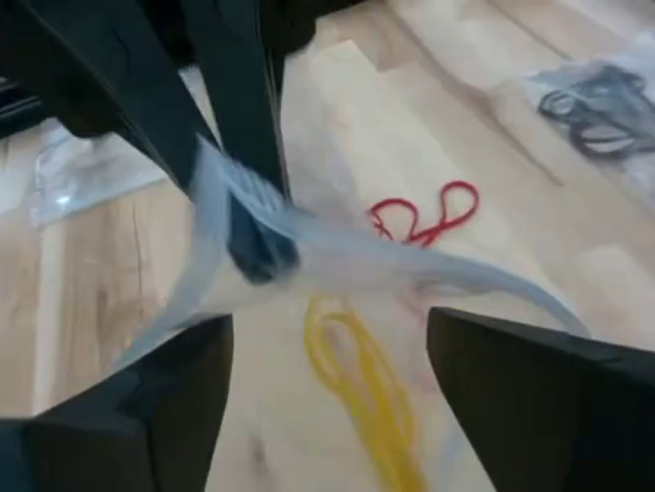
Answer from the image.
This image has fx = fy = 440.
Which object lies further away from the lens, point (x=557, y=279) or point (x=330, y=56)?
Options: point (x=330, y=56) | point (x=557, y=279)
point (x=330, y=56)
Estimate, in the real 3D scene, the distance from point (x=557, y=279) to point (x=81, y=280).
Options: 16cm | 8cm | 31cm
31cm
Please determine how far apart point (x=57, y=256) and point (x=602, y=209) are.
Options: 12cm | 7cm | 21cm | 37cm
37cm
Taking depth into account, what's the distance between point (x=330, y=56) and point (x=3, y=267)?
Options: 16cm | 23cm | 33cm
33cm
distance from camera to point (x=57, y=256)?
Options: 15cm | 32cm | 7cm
32cm
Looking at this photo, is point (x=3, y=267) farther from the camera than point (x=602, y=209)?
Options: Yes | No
Yes
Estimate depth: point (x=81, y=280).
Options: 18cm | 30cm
30cm
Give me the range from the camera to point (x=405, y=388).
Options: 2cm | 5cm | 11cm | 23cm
23cm
